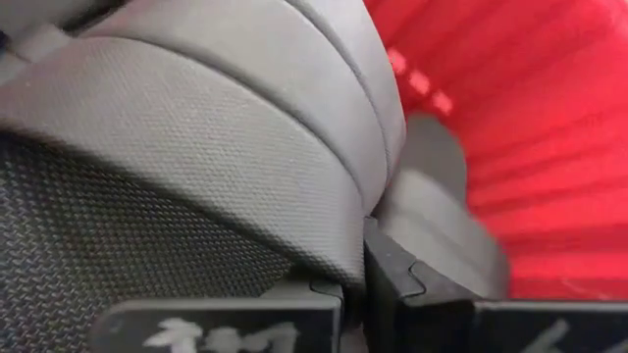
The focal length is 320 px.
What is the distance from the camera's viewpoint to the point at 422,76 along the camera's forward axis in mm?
304

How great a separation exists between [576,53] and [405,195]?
7.75 inches

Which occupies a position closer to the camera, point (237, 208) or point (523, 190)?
point (237, 208)

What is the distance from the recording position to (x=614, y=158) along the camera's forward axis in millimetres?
205

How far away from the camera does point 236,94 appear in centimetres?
7.0

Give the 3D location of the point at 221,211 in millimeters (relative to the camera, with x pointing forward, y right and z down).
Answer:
(62, -18, 6)

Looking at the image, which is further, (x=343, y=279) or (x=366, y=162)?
(x=366, y=162)

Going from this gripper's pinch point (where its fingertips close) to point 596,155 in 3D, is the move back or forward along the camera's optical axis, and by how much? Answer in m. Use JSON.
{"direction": "forward", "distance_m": 0.107}

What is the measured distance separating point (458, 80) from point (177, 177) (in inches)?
11.66

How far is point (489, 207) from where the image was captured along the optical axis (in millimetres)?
265

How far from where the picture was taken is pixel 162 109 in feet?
0.209

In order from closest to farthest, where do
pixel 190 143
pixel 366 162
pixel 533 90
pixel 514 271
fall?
pixel 190 143 → pixel 366 162 → pixel 514 271 → pixel 533 90

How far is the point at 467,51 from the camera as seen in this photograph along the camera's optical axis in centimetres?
26.9

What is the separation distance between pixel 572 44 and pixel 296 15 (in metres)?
0.255

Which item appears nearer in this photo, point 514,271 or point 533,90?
point 514,271

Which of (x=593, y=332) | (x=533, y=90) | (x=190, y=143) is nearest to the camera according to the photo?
(x=593, y=332)

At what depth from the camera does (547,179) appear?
0.236 metres

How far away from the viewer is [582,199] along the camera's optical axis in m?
0.205

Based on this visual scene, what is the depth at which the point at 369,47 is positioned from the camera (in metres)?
0.099

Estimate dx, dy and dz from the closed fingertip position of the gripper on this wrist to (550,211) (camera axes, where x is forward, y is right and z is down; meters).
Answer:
(0.108, 0.153, 0.004)

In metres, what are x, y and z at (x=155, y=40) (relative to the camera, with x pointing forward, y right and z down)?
(0.071, -0.036, -0.031)

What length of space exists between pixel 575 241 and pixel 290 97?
210 millimetres

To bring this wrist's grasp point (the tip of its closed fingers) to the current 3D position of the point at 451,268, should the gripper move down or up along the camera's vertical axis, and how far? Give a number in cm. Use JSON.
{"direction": "down", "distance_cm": 2.7}

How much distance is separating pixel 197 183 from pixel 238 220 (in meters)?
0.011

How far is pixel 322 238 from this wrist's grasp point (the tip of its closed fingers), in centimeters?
4.0

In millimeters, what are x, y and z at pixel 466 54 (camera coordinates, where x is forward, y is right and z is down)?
(272, 131, -107)

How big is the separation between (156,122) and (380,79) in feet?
0.227
